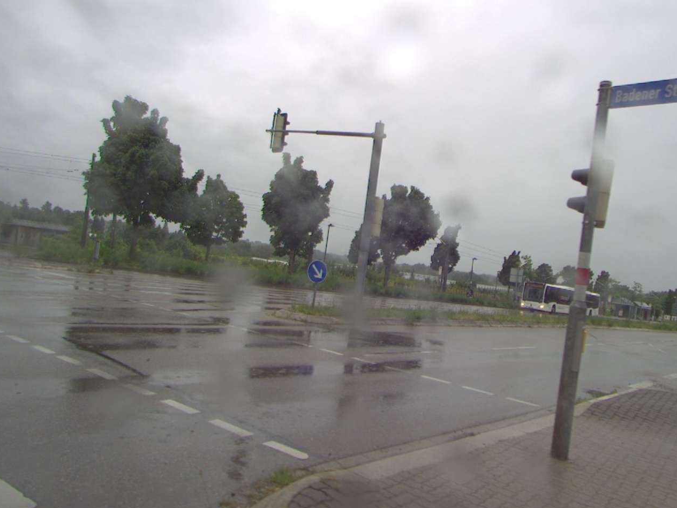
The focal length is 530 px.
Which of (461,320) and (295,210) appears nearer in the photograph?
(461,320)

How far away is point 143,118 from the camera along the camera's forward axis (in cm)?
3513

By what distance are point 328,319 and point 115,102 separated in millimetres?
25912

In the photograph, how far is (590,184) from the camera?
4.70 metres

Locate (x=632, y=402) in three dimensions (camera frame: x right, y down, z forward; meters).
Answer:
(4.33, 2.10, 7.32)

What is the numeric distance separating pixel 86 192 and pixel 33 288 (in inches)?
788

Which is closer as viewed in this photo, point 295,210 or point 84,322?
point 84,322

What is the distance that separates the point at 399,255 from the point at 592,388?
36849 millimetres

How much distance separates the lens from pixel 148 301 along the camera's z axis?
14.0 m

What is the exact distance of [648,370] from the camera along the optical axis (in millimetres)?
12497

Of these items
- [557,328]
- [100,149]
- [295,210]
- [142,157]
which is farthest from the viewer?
[295,210]

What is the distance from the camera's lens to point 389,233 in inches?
1776

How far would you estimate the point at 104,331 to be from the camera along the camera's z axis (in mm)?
8694

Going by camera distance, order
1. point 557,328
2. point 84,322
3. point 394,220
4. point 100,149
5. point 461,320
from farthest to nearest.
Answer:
1. point 394,220
2. point 100,149
3. point 557,328
4. point 461,320
5. point 84,322

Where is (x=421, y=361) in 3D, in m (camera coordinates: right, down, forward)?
(1.54, 1.90, 9.58)

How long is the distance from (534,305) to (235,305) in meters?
42.3

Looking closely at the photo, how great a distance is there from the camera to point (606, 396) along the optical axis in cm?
823

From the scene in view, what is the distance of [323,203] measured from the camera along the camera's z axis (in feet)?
129

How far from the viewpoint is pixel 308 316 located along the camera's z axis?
1383 cm

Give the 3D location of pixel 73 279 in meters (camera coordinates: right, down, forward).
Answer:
(-8.25, 0.81, 17.69)

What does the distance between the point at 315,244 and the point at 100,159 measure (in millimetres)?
27266

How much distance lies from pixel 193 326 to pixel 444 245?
65.5 m
